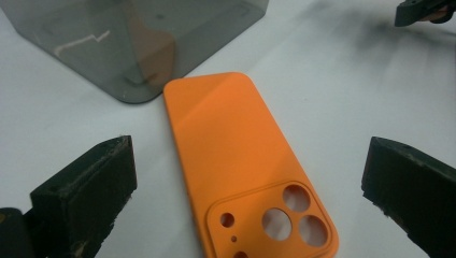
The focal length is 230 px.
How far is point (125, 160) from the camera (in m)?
0.079
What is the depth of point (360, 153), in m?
0.186
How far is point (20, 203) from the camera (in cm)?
13.2
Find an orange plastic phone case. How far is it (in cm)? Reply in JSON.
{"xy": [251, 190], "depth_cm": 14.0}
